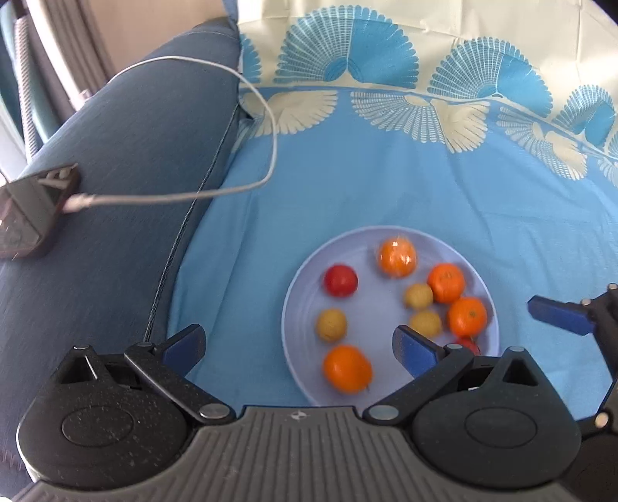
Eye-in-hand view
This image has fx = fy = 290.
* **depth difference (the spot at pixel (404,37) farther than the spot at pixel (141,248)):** 15.6 cm
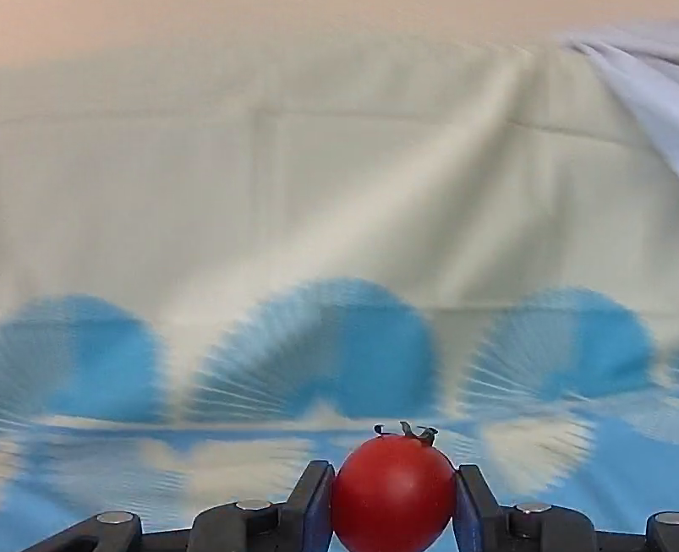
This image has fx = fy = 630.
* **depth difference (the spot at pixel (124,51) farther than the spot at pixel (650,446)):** 14.7 cm
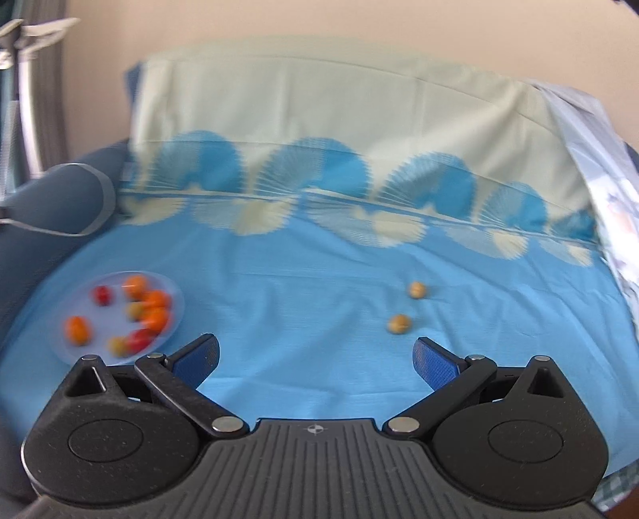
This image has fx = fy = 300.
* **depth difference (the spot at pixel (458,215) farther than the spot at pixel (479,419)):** 63.5 cm
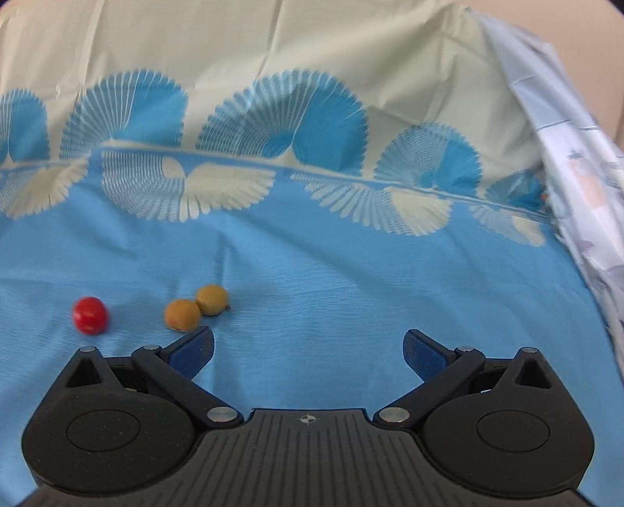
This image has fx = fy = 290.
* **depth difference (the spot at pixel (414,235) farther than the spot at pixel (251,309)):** 14.1 cm
